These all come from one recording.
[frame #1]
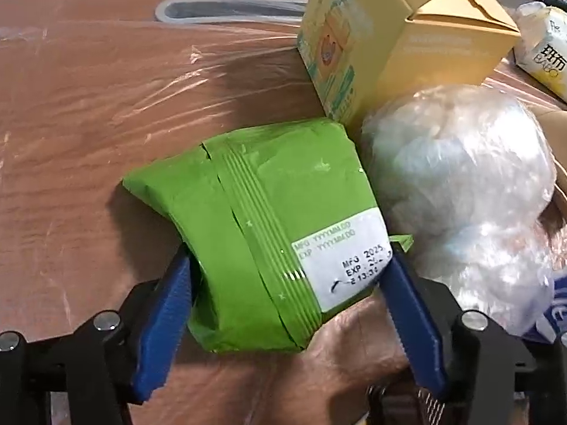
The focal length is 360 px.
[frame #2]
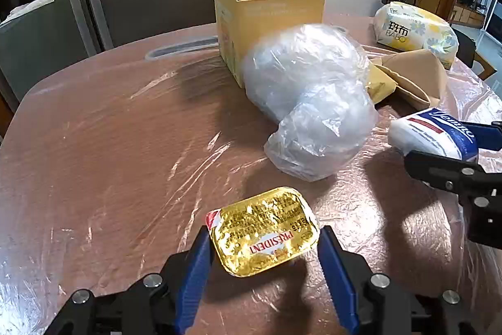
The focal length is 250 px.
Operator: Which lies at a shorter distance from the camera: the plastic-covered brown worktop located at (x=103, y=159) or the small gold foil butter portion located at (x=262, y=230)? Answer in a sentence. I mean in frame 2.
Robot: Of the plastic-covered brown worktop located at (x=103, y=159) and the small gold foil butter portion located at (x=262, y=230), nearest the camera position is the small gold foil butter portion.
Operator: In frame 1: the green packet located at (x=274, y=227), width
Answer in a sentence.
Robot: The breadth of the green packet located at (x=274, y=227) is about 60 mm.
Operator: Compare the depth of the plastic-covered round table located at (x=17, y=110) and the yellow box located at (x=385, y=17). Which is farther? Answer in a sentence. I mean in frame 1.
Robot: Measured from the camera, the farther of the plastic-covered round table located at (x=17, y=110) and the yellow box located at (x=385, y=17) is the plastic-covered round table.
